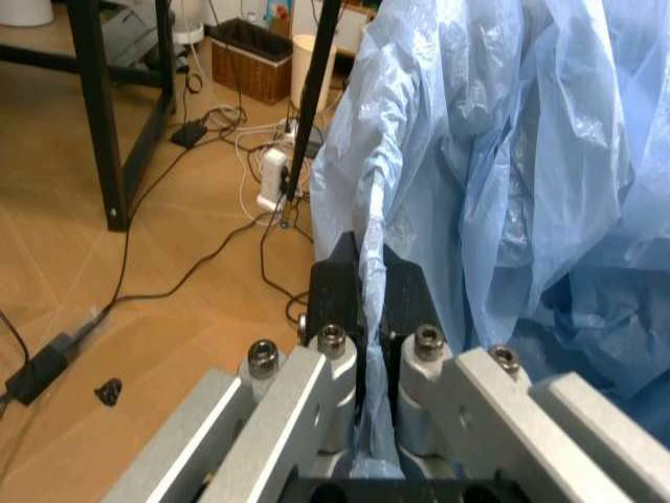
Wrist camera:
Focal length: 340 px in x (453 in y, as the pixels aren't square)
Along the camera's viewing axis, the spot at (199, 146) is 148 cm out.
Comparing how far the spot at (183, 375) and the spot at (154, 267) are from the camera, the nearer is the spot at (183, 375).
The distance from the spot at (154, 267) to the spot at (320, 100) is 123 cm.
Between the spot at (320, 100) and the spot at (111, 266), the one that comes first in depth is the spot at (111, 266).
